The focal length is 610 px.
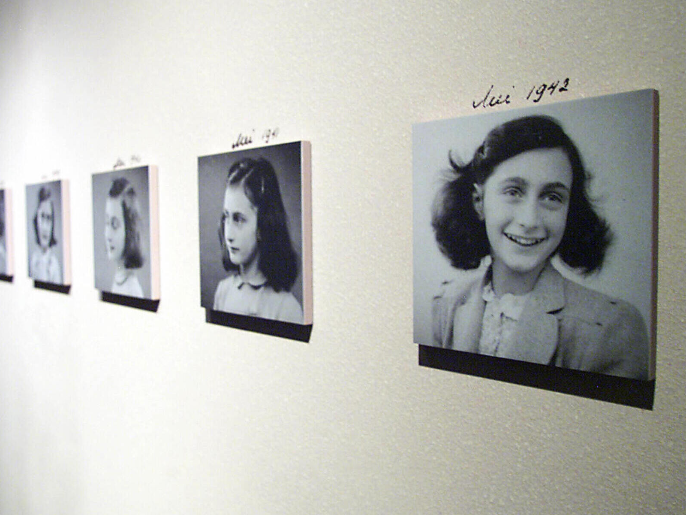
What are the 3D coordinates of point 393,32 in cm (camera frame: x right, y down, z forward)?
(10, -46, 127)

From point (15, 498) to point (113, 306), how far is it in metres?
1.42

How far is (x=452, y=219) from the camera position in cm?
114

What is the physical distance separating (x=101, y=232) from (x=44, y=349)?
32.4 inches

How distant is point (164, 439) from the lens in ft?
6.45

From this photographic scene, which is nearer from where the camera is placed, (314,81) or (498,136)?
(498,136)

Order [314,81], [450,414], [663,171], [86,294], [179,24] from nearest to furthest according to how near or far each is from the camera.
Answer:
1. [663,171]
2. [450,414]
3. [314,81]
4. [179,24]
5. [86,294]

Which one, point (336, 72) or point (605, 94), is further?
point (336, 72)

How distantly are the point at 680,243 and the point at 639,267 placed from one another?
0.06m

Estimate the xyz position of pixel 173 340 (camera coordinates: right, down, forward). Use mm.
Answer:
(-543, 264, 1920)

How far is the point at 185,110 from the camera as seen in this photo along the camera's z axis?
1.81 metres

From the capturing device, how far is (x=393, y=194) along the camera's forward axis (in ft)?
4.19

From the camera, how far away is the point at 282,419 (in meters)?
1.56

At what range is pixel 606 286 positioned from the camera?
968 millimetres

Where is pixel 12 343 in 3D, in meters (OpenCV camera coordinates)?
(-1.62, 0.42, 2.89)

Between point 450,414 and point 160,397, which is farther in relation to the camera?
point 160,397

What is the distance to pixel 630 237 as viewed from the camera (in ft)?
3.10

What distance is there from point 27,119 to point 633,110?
8.43ft

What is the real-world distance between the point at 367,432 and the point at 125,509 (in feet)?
4.15

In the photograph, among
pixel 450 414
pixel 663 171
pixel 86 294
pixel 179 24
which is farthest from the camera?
pixel 86 294

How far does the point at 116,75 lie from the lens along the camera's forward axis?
2.11m

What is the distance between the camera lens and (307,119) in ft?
4.77

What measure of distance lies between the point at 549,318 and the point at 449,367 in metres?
0.25
